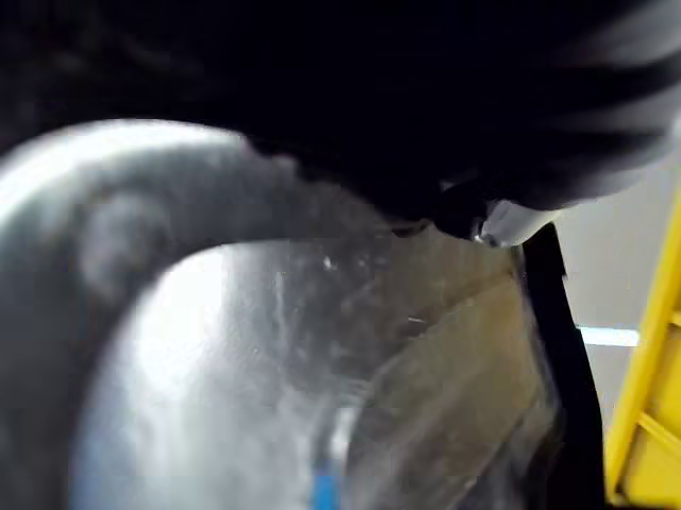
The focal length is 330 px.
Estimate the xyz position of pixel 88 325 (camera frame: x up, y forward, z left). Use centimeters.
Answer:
(-1.3, 8.1, 6.3)

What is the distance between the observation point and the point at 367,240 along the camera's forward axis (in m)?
0.11

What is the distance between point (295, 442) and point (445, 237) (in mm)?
83

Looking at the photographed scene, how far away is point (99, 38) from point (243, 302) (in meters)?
0.06

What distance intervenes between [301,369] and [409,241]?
53 millimetres

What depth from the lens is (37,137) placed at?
7.8 cm

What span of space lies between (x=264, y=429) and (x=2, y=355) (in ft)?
0.19

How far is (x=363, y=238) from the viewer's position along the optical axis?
106mm

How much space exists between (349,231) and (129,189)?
0.200 feet

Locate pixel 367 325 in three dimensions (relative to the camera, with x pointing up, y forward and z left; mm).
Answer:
(-17, 106, -6)

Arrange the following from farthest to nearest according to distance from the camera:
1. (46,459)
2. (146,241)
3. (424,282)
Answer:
(424,282)
(146,241)
(46,459)

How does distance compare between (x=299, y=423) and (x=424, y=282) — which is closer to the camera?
(x=299, y=423)

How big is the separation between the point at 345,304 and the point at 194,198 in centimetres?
5.3

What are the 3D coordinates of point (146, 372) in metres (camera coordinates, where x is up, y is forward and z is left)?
(-0.024, 0.082, 0.049)

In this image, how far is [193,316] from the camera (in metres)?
0.09

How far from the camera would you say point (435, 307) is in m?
0.11

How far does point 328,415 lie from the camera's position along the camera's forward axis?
96mm

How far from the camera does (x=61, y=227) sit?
0.08 m

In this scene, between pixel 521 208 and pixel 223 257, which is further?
pixel 223 257

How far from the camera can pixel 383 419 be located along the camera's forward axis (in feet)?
0.33

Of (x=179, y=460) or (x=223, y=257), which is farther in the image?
(x=223, y=257)

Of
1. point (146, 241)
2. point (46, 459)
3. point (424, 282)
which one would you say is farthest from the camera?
point (424, 282)

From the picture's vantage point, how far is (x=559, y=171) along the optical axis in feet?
0.20
